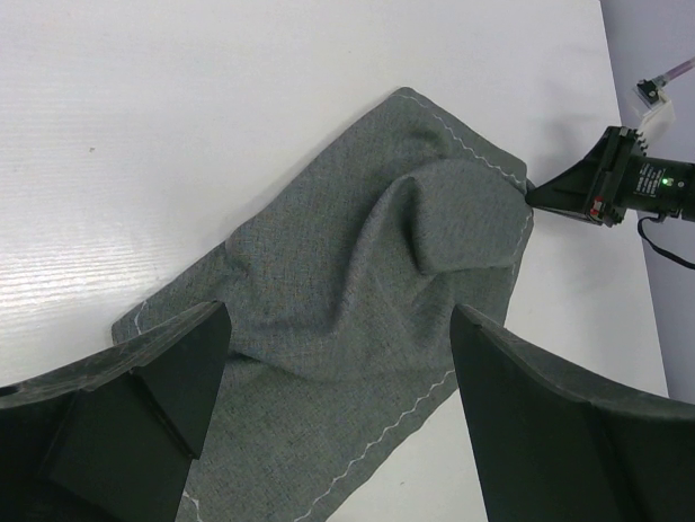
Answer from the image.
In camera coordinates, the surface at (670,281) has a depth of 27.5 inches.
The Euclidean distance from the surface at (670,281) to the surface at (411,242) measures 21.4 inches.
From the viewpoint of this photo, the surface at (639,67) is 27.6 inches away.
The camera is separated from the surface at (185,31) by 13.6 inches.
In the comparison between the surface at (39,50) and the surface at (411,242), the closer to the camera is the surface at (39,50).
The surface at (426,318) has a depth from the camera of 16.8 inches.
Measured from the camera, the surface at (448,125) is 18.2 inches away.
